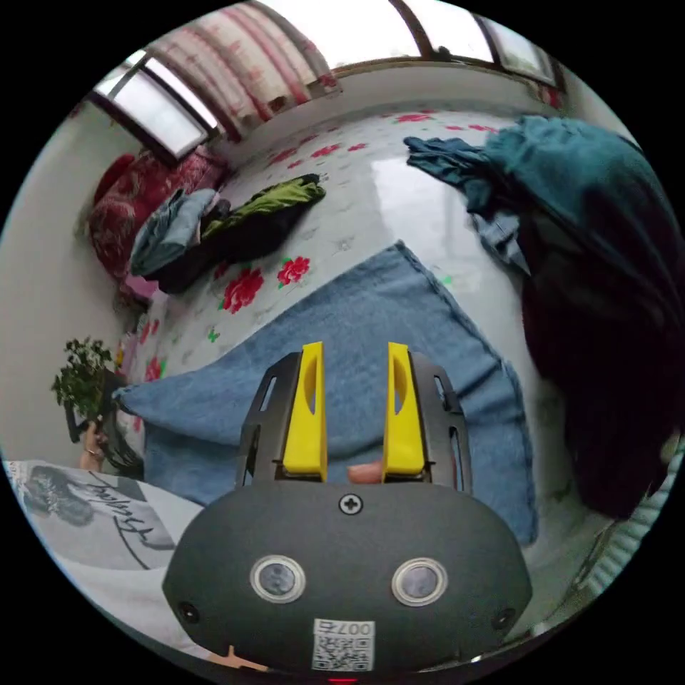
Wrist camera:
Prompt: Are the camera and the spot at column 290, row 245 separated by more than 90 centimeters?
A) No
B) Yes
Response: A)

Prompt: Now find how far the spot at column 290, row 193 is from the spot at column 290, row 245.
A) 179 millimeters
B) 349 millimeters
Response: A)

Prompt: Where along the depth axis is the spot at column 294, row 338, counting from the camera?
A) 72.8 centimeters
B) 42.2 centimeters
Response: B)

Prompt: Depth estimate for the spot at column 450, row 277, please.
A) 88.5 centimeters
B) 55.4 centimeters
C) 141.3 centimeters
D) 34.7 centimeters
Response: D)

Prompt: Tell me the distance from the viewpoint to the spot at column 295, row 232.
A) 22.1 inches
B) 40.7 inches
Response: A)

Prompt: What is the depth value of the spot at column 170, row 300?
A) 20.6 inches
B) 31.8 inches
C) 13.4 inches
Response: B)

